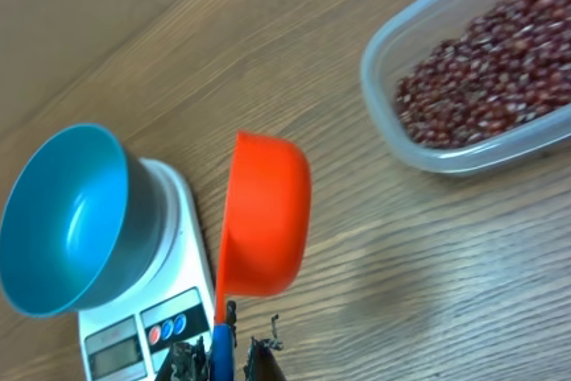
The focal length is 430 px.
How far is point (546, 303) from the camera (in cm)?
25.0
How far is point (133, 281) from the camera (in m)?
0.357
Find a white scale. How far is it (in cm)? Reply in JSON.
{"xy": [157, 315], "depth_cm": 37.4}
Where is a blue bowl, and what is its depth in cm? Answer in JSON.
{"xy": [82, 219], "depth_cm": 43.7}
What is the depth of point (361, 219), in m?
0.326
